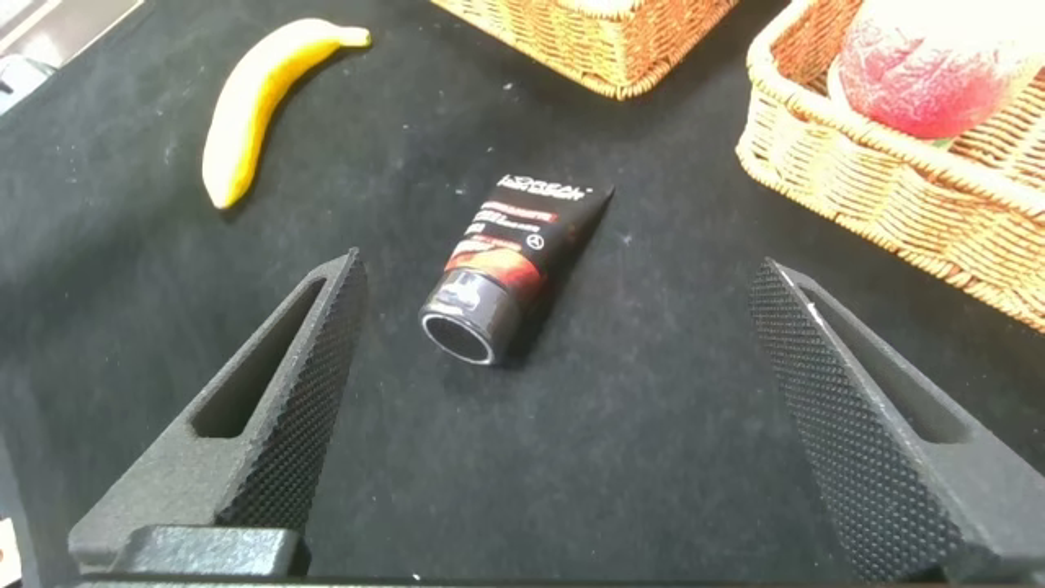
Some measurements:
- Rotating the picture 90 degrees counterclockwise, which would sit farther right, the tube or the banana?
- The tube.
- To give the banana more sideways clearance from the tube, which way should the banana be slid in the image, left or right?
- Left.
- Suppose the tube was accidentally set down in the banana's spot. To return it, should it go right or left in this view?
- Right.
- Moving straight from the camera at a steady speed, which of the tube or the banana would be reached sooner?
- The tube.
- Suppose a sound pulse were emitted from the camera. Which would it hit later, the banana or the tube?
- The banana.
